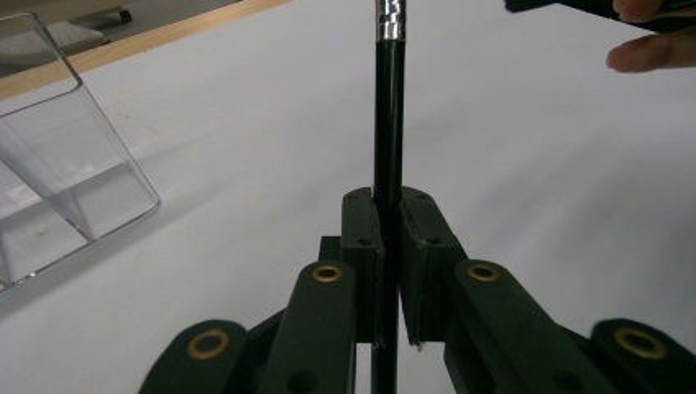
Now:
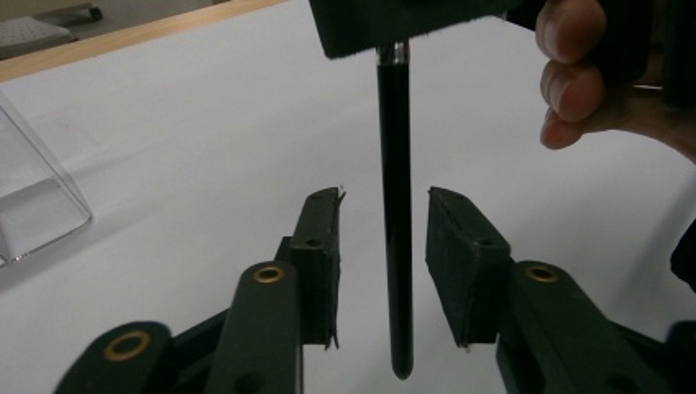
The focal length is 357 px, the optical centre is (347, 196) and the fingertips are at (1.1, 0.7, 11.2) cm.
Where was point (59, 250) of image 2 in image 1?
[134, 231]
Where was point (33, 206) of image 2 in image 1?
[108, 189]
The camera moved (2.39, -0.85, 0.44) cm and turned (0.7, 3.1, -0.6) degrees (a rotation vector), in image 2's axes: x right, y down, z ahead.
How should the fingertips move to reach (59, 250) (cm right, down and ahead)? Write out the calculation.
In image 1: (134, 231)
Lens distortion: small
Corrected for the turn = (134, 231) rotated by (-0.7, -3.1, 0.6) degrees = (106, 234)
Shift in x = 106 - 59 = 47 px
Pixels from centre = 106 - 347 = -241 px
Depth = (focal length * move right - pixels from centre * move ahead) / shift = (357 * 2.39 - (-241) * 0.44) / 47 = (853.23 - (-106.04)) / 47 = 959.27 / 47 = 20.4 cm
Right of the camera = (x - centre x) * depth / focal length = (59 - 347) * 20.4 / 357 = -16.5 cm
Down from the camera = (y - centre y) * depth / focal length = (250 - 196) * 20.4 / 357 = 3.1 cm
From the fingertips = (right, down, depth) - fingertips = (-16.5, 3.1, 20.4) - (1.1, 0.7, 11.2) = (-17.6, 2.4, 9.2) cm
Between the fingers? no
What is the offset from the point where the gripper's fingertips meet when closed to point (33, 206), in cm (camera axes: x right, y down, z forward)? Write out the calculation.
In image 1: (108, 189)
Lens distortion: small
Corrected for the turn = (108, 189) rotated by (-0.7, -3.1, 0.6) degrees = (79, 190)
Shift in x = 79 - 33 = 46 px
Pixels from centre = 79 - 347 = -268 px
Depth = (focal length * move right - pixels from centre * move ahead) / shift = (357 * 2.39 - (-268) * 0.44) / 46 = (853.23 - (-117.92)) / 46 = 971.15 / 46 = 21.1 cm
Right of the camera: about -18.8 cm
Down from the camera: about 0.6 cm
From the fingertips = (right, down, depth) - fingertips = (-18.8, 0.6, 21.1) - (1.1, 0.7, 11.2) = (-19.9, -0.1, 9.9) cm
Between the fingers? no
